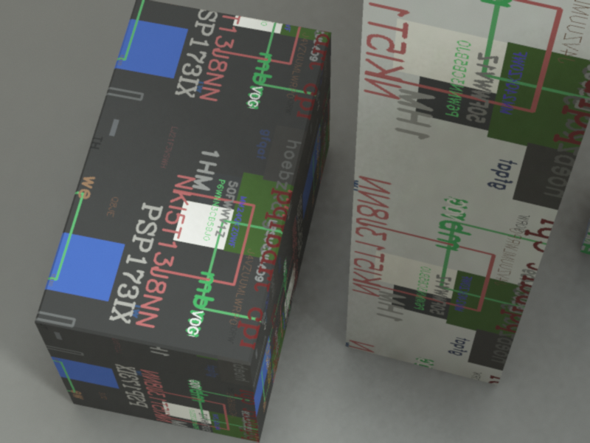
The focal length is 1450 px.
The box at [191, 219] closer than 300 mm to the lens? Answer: no
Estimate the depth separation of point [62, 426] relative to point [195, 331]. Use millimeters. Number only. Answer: 69
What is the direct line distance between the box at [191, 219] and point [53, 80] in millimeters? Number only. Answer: 137
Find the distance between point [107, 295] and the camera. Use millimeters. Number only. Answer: 427
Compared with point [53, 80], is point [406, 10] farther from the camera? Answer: no
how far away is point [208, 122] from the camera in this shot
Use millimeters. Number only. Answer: 451
